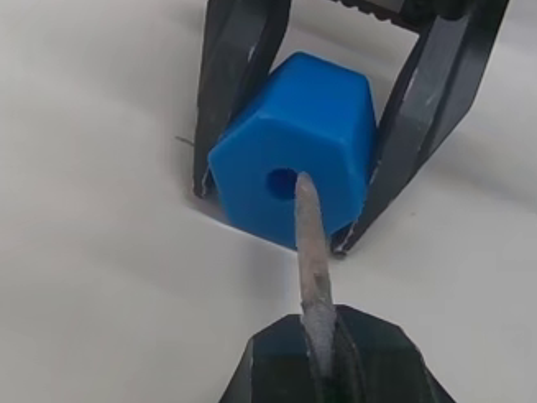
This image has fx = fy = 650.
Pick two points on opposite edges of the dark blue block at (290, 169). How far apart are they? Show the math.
True size ≈ 4.4 cm
Endpoints: (265, 238), (329, 64)
Apparent size = sqrt((329 - 265)^2 + (238 - 64)^2) = 185 px
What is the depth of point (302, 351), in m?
0.077
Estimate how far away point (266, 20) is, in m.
0.143
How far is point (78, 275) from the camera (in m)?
0.128
